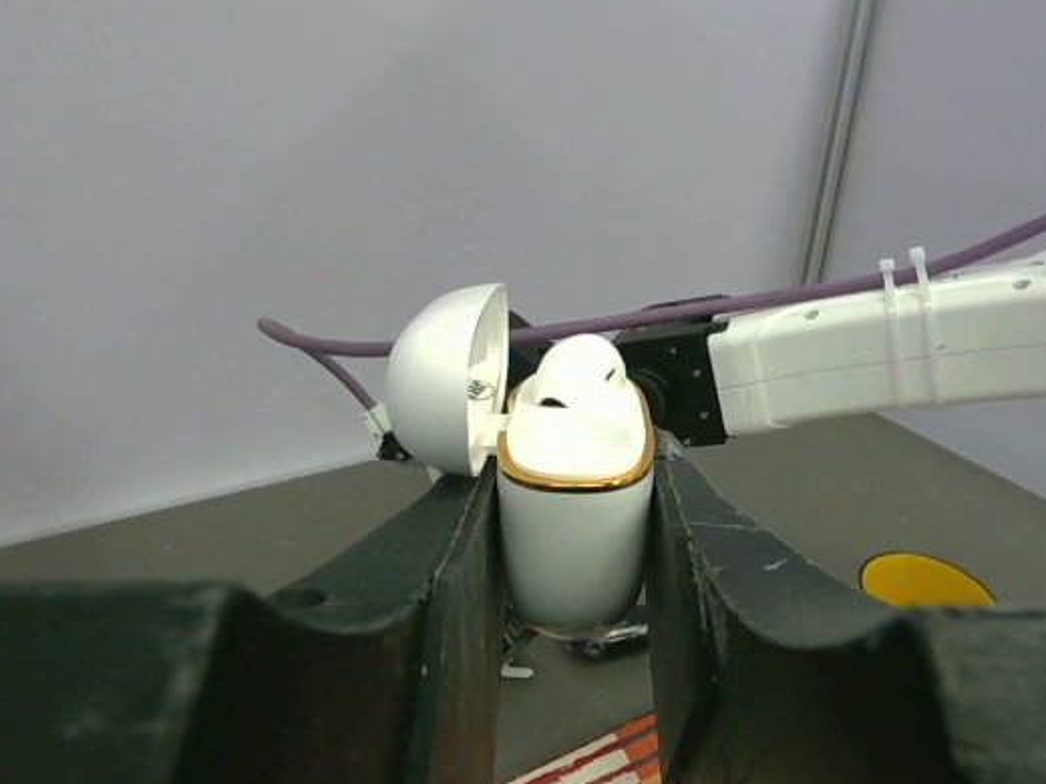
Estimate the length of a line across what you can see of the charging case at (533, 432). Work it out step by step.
Physical span ≈ 5.1 cm
Edges: (441, 298), (640, 588)
Span in the image = √((640 - 441)² + (588 - 298)²) = 352 px
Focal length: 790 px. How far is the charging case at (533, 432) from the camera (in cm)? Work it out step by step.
Distance = focal length · physical span / span in the image = 790 · 5.1 / 352 = 11.4 cm
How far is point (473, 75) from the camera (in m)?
0.724
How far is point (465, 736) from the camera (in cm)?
8.0
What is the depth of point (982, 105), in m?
0.848
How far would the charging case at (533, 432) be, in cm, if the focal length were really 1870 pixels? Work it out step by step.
Distance = focal length · physical span / span in the image = 1870 · 5.1 / 352 = 27.1 cm
